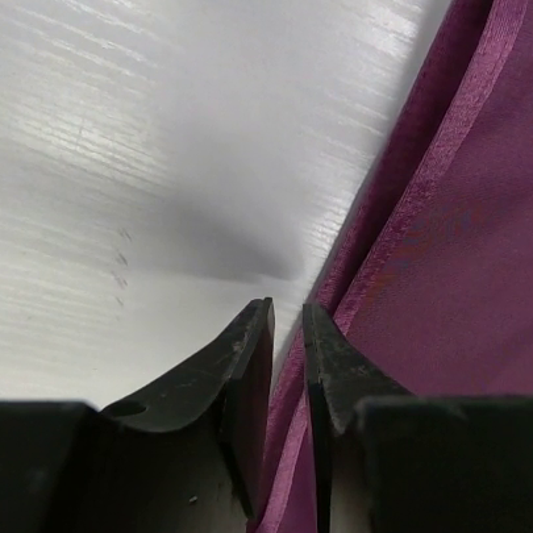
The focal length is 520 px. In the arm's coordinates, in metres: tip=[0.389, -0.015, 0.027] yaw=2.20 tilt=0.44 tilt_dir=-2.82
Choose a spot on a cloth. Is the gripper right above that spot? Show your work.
Cloth: pixel (532, 246)
Where the gripper would land: (281, 285)
Gap right in the image ≈ 0.082 m
Gap up in the image ≈ 0.007 m
Image right, in the arm's axes = (cos(yaw), sin(yaw)) = (cos(2.20), sin(2.20)) = (-0.589, 0.808)
Image up, in the arm's axes = (-sin(yaw), cos(yaw)) = (-0.808, -0.589)
Move = gap right · image right + gap up · image up = 0.082 · (-0.589, 0.808) + 0.007 · (-0.808, -0.589) = (-0.054, 0.062) m
Target = tip + move = (0.389, -0.015) + (-0.054, 0.062) = (0.335, 0.047) m
Length of the move = √((-0.054)² + 0.062²) = 0.082 m
Lined up (within 0.02 m)? 0.082 ≥ 0.02, so no
